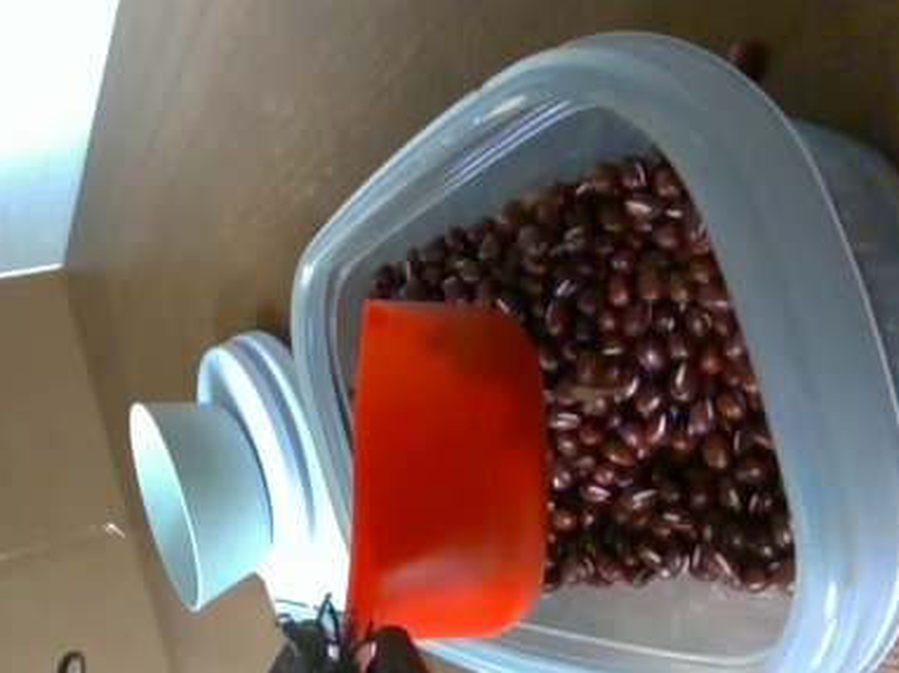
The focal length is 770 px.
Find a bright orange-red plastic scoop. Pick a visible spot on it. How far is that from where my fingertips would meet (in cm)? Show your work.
Where the fingertips would meet: at (361, 662), depth ~ 9.5 cm
Bright orange-red plastic scoop: at (450, 420), depth ~ 11.9 cm
Forward = object depth - fingertip depth = 11.9 - 9.5 = 2.4 cm
Right of the fingertips ~ 1.4 cm
Down from the fingertips ~ -2.9 cm
Total distance = sqrt(forward**2 + right**2 + down**2) = sqrt(2.4**2 + 1.4**2 + (-2.9)**2) = 4.0 cm
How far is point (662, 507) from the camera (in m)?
0.170
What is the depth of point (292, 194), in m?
0.393
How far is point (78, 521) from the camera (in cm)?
116.8
